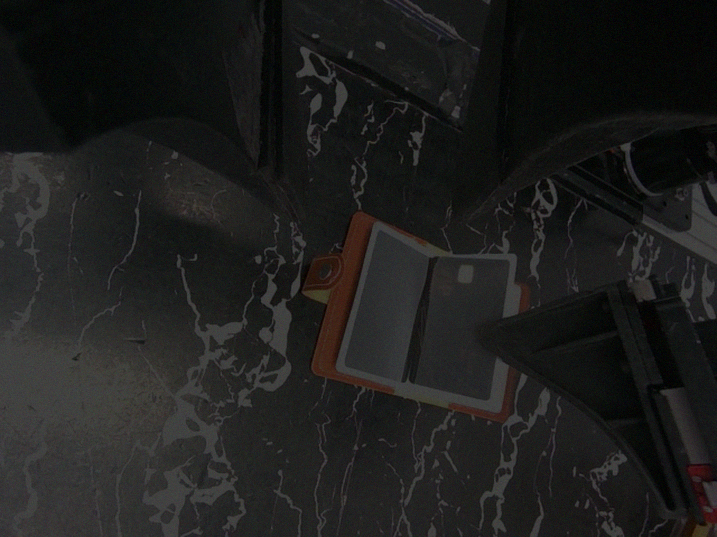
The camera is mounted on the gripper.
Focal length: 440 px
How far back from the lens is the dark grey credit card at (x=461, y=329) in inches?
10.7
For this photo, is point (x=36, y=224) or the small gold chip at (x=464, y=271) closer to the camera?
point (x=36, y=224)
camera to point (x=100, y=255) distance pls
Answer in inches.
8.6
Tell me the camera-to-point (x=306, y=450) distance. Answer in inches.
9.9
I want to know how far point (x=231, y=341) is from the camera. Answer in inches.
9.5
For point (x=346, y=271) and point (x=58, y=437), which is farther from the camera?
point (x=346, y=271)
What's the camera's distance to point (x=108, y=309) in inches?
8.5
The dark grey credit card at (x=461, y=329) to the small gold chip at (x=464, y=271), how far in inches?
1.5
